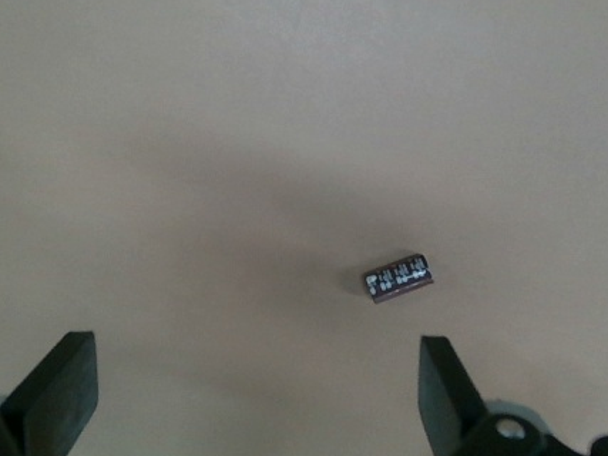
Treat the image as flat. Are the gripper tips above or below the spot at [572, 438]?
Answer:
above
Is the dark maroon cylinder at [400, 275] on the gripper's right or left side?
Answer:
right
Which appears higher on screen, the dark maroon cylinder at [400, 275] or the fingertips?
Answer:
the dark maroon cylinder at [400, 275]
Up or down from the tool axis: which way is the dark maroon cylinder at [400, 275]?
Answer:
down
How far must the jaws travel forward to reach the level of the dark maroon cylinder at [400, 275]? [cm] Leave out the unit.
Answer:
35.2
